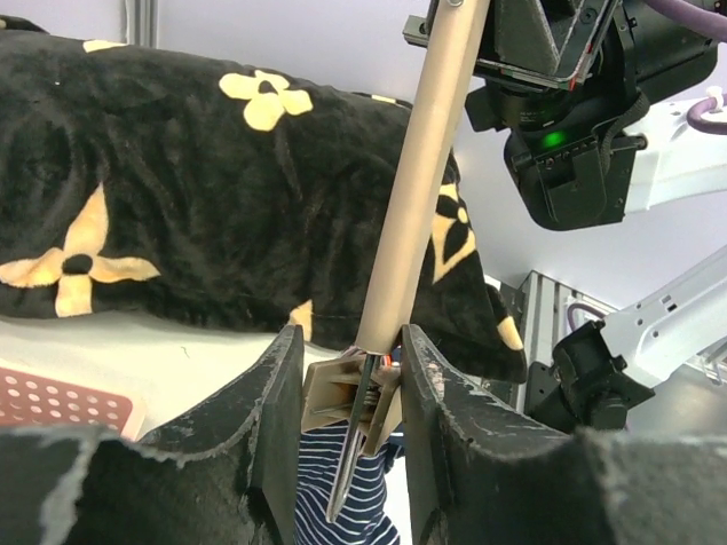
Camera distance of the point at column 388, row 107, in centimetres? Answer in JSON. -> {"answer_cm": 63.6}
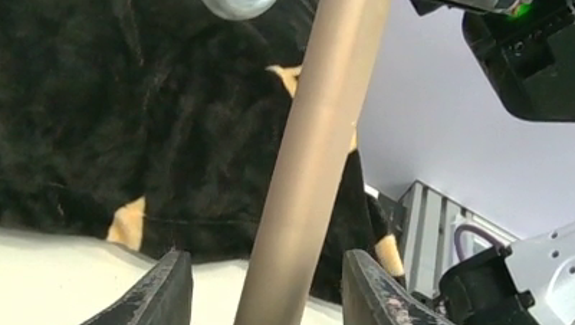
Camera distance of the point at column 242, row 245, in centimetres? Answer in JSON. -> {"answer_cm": 56.1}
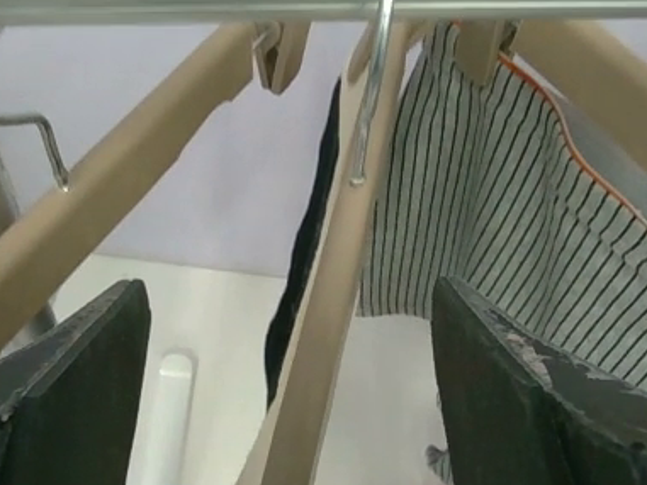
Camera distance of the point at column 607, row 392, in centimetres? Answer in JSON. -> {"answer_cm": 9.1}
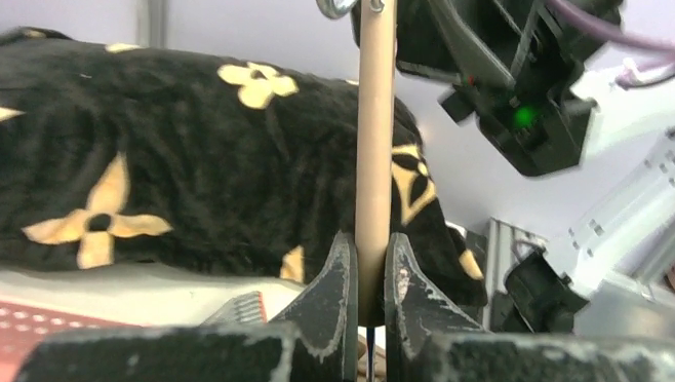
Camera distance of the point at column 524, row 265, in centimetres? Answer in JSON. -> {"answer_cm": 51.2}
